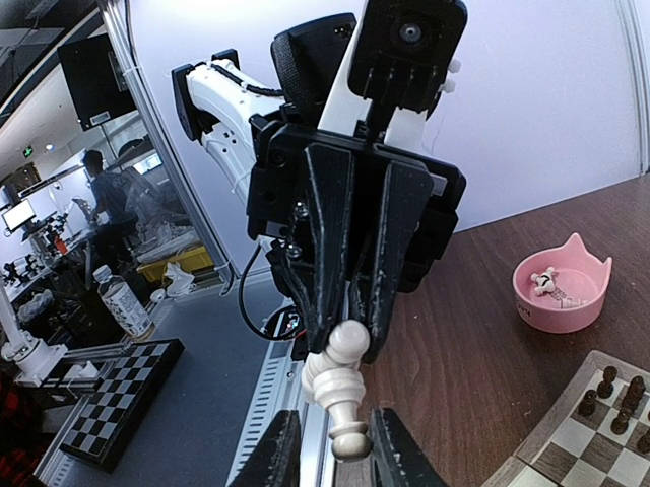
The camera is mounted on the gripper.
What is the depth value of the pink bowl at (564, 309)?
roughly 12.5 in
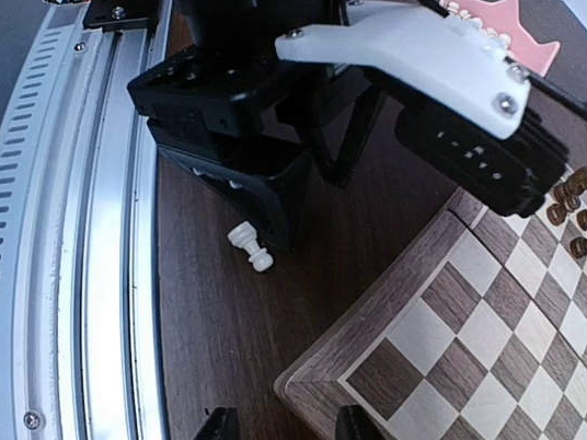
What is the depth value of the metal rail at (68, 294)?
roughly 7.0 in
